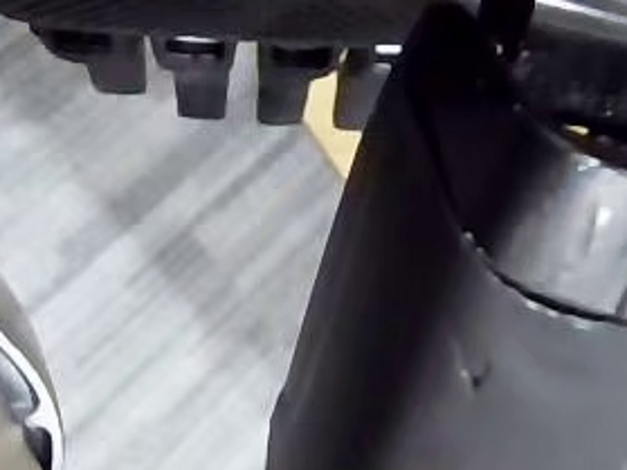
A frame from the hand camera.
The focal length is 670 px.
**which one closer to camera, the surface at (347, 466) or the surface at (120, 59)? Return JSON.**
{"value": "surface at (347, 466)"}

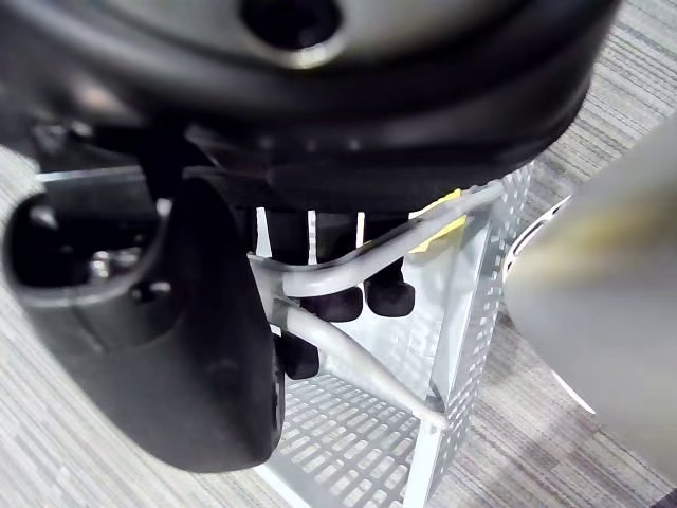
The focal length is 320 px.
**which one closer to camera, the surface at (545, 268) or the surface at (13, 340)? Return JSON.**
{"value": "surface at (545, 268)"}

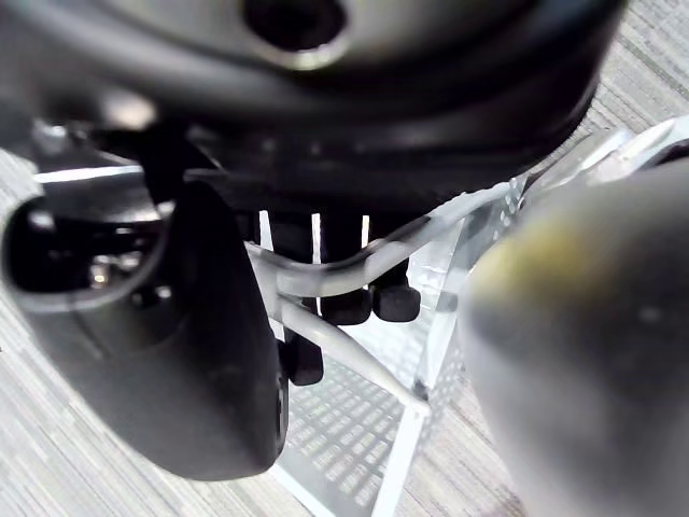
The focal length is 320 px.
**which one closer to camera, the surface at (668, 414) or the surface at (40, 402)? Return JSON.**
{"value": "surface at (668, 414)"}

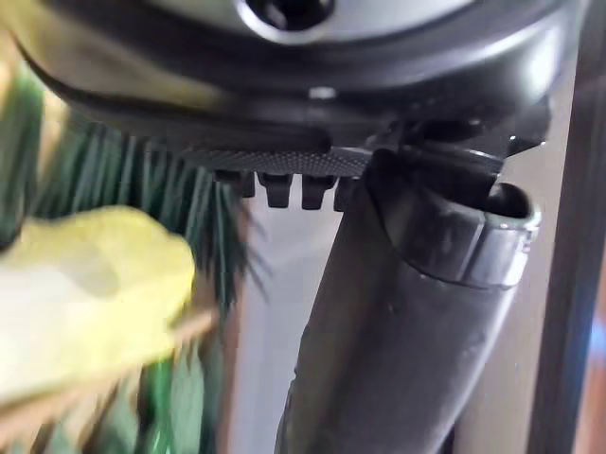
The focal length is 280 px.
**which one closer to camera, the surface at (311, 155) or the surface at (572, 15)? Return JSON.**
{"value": "surface at (572, 15)"}

